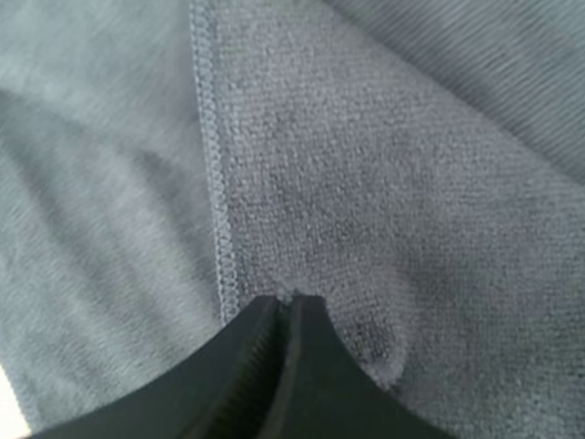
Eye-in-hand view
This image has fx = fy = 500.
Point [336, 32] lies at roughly 13.8 centimeters from the camera.
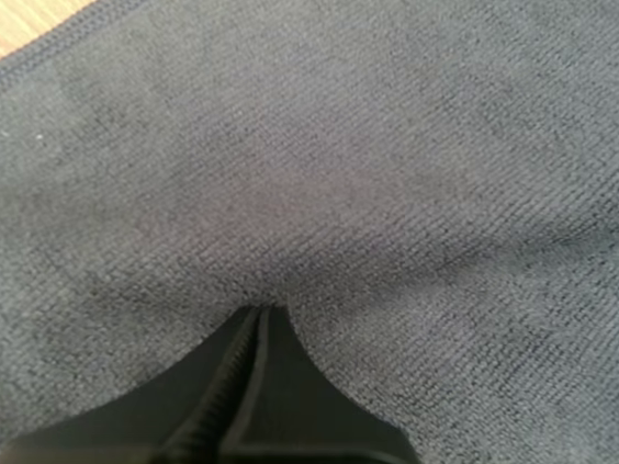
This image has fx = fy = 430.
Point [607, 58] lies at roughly 14.5 centimeters from the camera.
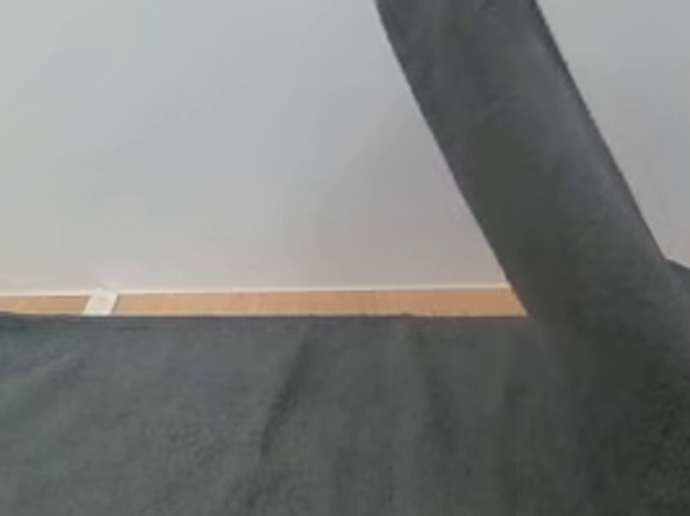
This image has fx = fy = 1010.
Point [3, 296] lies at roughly 51.2 centimeters from the camera.
